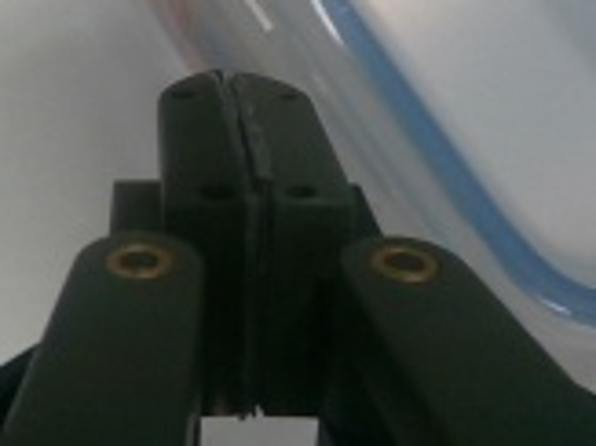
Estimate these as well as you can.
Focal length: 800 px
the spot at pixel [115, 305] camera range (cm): 7.2
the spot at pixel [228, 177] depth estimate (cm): 9.1
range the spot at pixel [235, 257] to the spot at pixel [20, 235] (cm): 7.9
